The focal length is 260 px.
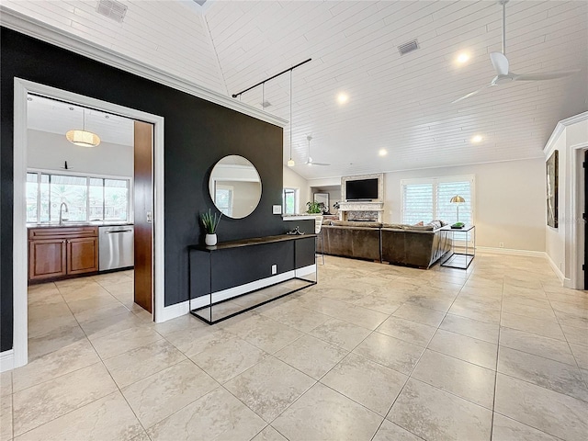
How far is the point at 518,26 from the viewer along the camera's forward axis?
3.16 meters

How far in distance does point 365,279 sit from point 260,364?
274 centimetres

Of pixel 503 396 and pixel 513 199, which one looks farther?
pixel 513 199

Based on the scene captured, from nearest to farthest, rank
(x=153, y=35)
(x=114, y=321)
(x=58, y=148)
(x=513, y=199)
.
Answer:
1. (x=114, y=321)
2. (x=153, y=35)
3. (x=58, y=148)
4. (x=513, y=199)

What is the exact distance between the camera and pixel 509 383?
5.71 ft

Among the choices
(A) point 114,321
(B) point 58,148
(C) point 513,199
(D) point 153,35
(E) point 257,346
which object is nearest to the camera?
(E) point 257,346

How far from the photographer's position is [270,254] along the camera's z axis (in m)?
3.91

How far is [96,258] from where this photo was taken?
4.57 m

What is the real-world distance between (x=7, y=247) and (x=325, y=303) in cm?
297

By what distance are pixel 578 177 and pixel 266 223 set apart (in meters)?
4.60

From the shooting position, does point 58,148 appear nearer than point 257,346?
No

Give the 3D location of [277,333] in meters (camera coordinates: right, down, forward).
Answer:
(-0.16, 1.08, 2.44)

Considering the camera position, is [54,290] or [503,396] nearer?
[503,396]

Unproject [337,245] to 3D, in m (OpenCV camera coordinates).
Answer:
(1.05, 0.61, 6.15)

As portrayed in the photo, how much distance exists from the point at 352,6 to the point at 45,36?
310cm

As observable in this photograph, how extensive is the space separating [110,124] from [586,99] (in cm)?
824

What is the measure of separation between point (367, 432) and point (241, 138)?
10.8 ft

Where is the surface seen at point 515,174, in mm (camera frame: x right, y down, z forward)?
(5677, -1187, 6547)

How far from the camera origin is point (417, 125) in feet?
18.5

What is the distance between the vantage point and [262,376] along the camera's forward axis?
182 centimetres

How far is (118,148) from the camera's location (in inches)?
222

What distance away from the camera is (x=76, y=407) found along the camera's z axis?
153 cm

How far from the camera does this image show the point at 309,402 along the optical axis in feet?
5.13
